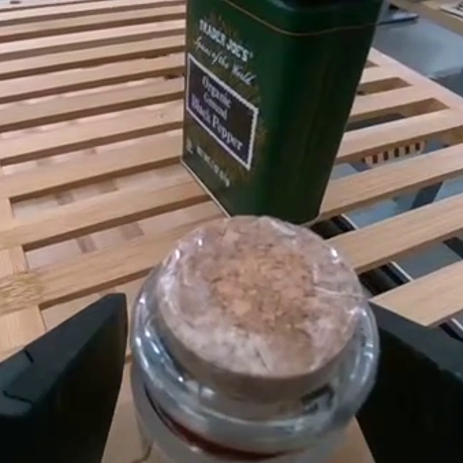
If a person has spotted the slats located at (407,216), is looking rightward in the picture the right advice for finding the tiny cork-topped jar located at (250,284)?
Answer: no
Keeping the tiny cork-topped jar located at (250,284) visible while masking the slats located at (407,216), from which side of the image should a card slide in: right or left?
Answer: right
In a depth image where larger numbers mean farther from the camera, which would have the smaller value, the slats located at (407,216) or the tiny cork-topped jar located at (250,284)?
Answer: the tiny cork-topped jar
